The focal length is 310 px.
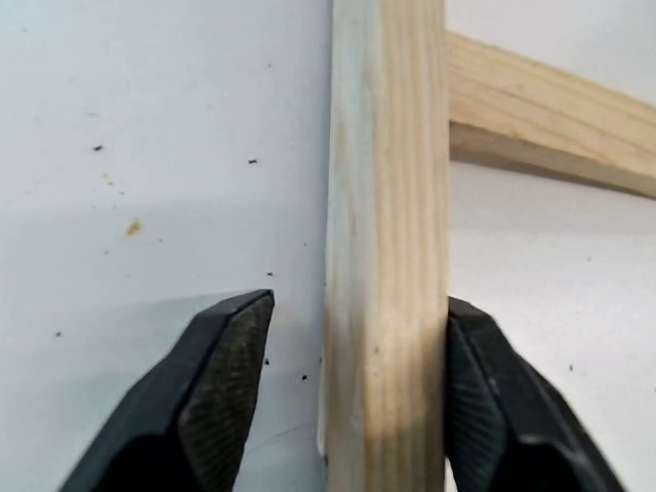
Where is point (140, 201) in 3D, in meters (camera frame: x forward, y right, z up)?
(0.102, -0.065, 0.023)

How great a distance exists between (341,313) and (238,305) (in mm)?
26

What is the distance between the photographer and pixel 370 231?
0.241ft

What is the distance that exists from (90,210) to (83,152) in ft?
0.07

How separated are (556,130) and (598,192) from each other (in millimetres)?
48

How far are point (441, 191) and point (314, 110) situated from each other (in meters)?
0.06

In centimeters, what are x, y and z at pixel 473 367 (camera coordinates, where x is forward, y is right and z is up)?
(6.2, 2.7, -1.9)

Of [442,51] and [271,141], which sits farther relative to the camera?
[271,141]

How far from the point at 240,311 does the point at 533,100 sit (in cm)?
11.8

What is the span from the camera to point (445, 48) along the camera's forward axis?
8.5 centimetres

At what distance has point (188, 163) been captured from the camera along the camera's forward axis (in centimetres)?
10.5

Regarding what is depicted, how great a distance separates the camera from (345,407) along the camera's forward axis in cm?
7.7

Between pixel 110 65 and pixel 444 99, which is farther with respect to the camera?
pixel 110 65

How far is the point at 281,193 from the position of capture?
4.29 inches

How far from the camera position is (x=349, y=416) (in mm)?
75

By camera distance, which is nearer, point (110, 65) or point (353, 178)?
point (353, 178)

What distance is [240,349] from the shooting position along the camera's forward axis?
2.93 inches

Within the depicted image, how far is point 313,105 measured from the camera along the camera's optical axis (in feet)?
0.38

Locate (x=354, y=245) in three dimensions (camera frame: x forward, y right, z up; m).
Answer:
(0.078, 0.004, 0.006)

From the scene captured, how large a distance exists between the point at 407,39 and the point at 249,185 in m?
0.06

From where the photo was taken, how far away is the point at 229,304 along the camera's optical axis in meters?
0.08
